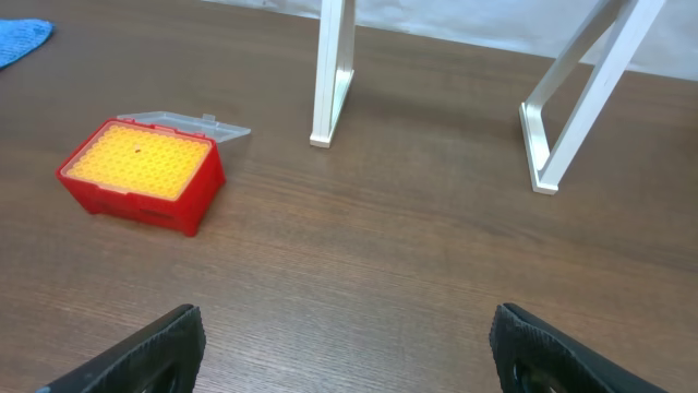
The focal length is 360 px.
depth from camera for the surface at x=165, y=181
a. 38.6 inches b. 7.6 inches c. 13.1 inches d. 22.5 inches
c
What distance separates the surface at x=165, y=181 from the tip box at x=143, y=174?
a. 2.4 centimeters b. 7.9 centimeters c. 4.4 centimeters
a
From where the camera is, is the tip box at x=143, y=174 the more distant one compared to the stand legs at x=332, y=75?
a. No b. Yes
a
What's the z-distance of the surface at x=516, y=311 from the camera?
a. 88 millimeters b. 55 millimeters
a
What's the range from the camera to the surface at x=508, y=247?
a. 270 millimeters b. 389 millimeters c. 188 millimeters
b
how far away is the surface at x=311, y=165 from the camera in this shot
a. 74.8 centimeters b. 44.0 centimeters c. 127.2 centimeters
b
